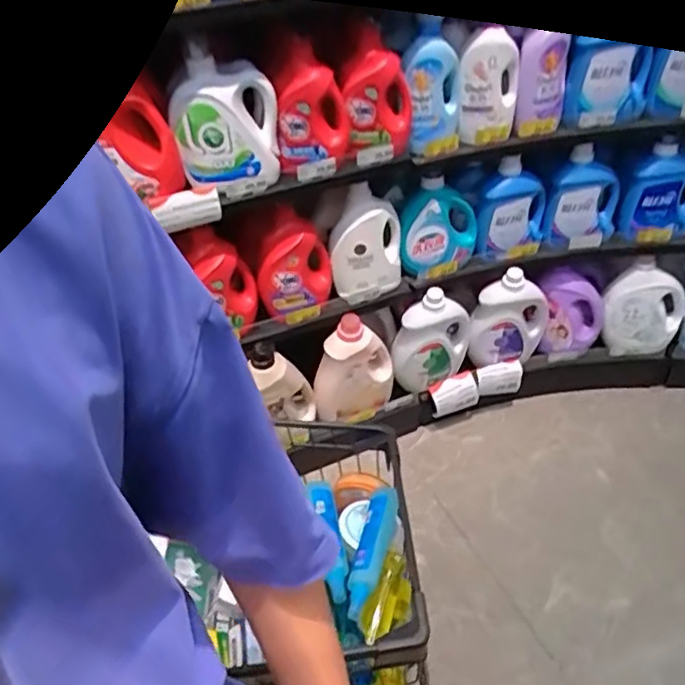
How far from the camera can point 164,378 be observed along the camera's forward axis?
33.0 centimetres

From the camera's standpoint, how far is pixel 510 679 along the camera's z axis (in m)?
1.411

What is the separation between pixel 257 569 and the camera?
1.402 ft

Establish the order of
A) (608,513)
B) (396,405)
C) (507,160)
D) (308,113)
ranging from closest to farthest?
(308,113), (507,160), (608,513), (396,405)

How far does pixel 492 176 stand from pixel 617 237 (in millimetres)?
506

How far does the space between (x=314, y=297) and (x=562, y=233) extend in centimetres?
76.5

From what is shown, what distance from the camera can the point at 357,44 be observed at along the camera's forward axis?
4.372 feet

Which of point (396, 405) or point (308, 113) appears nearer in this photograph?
point (308, 113)

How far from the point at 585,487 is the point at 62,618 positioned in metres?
1.735

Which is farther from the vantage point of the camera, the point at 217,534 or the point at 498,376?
the point at 498,376

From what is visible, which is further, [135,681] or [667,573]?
[667,573]

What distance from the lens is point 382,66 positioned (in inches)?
52.03

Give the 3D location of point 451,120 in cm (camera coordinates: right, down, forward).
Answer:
(25.7, -52.3, 150.0)

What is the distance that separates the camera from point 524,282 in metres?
1.811

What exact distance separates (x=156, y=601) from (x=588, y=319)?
1.870m

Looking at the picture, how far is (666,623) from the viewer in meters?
1.459

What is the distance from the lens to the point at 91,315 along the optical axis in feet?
0.900

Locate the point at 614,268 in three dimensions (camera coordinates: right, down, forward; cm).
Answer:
(80.8, -21.8, 189.2)

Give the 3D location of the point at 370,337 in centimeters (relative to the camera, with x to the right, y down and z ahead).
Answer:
(7.4, -1.2, 169.4)

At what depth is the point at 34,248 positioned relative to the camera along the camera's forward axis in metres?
0.249

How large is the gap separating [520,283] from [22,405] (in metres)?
1.678

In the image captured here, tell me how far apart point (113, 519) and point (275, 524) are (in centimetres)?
13.3

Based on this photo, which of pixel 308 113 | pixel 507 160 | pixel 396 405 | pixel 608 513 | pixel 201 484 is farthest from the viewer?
pixel 396 405
